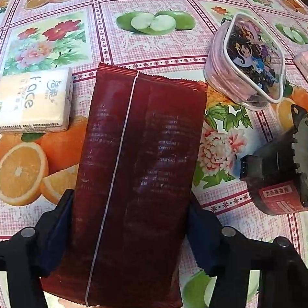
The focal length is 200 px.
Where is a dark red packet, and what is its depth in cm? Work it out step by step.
Position in the image: (134, 184)
Endpoints: (76, 180), (189, 203)
Apparent size = sqrt((189 - 76)^2 + (203 - 180)^2) = 115 px
Physical size: about 6.0 cm
Distance from the camera = focal length * physical size / apparent size = 200 * 6.0 / 115 = 10.4 cm
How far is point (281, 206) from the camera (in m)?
0.09
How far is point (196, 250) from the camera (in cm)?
8.2
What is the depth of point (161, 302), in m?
0.08
